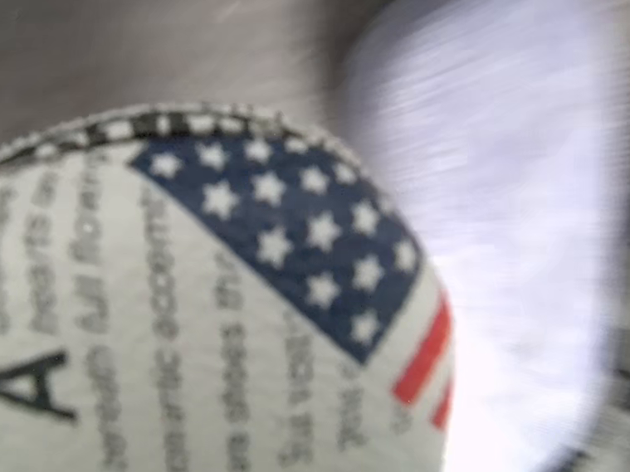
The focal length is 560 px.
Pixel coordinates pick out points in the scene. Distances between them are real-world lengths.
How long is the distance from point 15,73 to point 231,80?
0.048 m

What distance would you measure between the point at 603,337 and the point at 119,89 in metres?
0.150

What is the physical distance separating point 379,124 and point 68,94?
0.218 ft

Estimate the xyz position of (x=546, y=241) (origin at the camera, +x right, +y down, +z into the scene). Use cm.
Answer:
(5.2, 0.1, 14.8)

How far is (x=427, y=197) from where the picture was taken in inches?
5.03

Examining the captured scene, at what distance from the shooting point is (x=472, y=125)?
0.408ft

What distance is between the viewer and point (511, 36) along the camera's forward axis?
0.389 feet

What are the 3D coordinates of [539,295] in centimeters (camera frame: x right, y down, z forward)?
(5.3, 1.4, 15.5)

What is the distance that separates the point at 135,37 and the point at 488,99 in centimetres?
7.4

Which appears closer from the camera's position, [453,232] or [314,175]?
[314,175]

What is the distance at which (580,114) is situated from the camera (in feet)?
0.445

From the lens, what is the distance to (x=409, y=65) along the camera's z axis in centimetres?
11.6

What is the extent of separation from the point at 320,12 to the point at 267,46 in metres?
0.014

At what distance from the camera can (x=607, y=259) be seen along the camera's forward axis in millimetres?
167

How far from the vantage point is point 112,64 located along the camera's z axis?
0.375 ft

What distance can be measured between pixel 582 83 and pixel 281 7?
65 millimetres

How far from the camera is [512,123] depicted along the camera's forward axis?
0.128 meters

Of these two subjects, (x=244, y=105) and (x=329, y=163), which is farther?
(x=244, y=105)

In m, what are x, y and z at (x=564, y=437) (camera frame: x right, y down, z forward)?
(0.075, 0.060, 0.197)

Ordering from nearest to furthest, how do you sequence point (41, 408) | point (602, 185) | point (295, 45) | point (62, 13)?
point (41, 408) < point (62, 13) < point (295, 45) < point (602, 185)

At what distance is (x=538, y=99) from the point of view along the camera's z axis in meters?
0.128

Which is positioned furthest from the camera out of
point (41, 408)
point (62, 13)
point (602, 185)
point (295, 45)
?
point (602, 185)

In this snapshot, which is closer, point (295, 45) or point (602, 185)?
point (295, 45)
